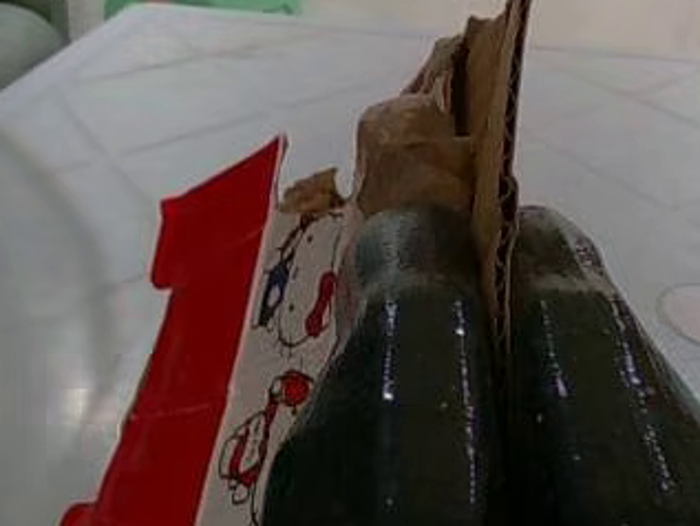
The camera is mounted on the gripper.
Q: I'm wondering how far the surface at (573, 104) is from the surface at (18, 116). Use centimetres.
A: I get 32.6 cm.
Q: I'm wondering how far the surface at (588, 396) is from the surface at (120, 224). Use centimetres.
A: I get 35.1 cm.
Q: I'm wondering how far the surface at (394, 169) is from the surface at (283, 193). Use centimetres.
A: I get 6.7 cm.
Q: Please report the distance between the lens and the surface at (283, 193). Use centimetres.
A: 16.9 cm.
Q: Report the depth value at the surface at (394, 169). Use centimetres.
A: The surface at (394, 169) sits about 10.4 cm away.
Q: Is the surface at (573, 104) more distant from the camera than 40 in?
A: no
